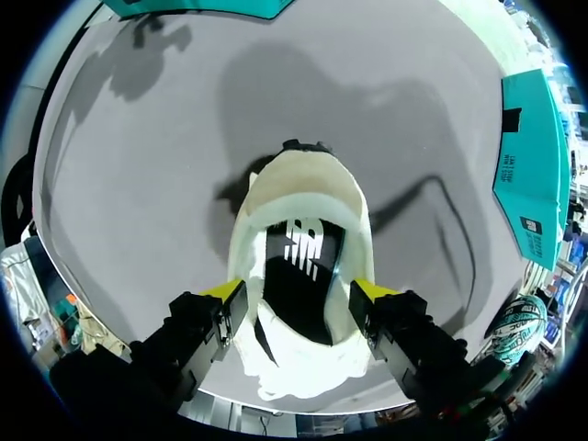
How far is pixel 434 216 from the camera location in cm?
19.7

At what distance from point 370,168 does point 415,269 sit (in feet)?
0.469

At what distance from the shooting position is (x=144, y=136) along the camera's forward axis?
158mm

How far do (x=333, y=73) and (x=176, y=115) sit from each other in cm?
16.8

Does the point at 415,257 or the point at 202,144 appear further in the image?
the point at 415,257

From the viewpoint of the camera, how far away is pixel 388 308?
6.9cm

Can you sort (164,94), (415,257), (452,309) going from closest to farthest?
(164,94), (415,257), (452,309)

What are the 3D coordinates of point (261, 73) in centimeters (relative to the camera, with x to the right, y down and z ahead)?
(-3.7, -13.8, 15.8)

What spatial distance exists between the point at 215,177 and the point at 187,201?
40 mm

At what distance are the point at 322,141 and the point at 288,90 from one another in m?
0.062

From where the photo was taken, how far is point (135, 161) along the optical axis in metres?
0.163

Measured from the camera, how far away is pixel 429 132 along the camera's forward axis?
0.582 ft

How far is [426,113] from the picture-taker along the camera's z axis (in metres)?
0.173

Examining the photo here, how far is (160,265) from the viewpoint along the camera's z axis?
0.612ft

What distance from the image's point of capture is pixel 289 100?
0.165 meters

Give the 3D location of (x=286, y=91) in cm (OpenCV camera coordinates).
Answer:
(-1.2, -11.6, 16.3)

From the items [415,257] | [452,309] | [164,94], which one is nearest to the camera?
[164,94]

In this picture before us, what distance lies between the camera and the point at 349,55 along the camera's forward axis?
0.157m

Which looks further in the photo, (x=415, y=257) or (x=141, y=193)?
(x=415, y=257)

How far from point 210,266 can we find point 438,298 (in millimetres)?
326

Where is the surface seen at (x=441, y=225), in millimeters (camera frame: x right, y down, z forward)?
(183, 18, 200)

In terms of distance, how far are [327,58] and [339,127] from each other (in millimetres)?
82

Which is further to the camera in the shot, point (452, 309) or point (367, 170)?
point (452, 309)
